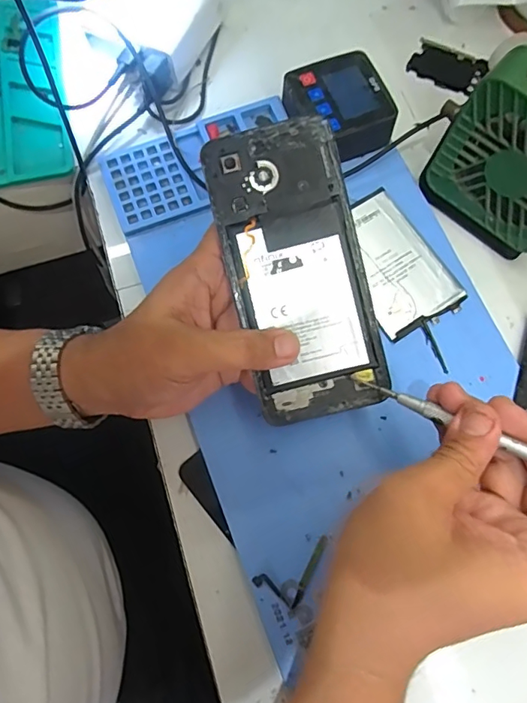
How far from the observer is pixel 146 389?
27.2cm

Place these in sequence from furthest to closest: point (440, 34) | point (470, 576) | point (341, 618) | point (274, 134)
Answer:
point (440, 34), point (274, 134), point (341, 618), point (470, 576)

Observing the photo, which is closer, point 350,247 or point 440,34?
point 350,247

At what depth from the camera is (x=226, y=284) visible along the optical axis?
0.959ft

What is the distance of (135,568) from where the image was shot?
0.47 m

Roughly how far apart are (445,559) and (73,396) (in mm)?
222

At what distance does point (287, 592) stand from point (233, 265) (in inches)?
7.76

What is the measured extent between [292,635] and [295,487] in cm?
8.4

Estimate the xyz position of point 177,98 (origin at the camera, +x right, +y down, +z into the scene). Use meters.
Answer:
(-0.070, -0.206, 0.401)

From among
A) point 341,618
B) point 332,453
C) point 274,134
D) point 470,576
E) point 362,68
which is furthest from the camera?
point 362,68

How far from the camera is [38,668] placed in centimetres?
29.3

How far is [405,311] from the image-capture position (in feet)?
1.13

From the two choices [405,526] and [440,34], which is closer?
[405,526]

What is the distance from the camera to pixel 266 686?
0.940 feet

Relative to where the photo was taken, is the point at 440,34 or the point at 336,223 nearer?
the point at 336,223

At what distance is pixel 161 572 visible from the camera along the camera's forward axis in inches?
18.68

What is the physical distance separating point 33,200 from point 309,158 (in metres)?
0.25

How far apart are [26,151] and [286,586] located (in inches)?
14.68

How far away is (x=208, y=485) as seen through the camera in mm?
321

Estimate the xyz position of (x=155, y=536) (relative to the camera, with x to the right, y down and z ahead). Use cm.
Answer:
(-10.7, 18.4, 48.9)

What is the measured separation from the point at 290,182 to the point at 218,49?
8.45 inches

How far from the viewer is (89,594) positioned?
13.85 inches

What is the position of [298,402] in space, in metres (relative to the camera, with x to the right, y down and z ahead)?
(0.021, 0.030, 0.289)
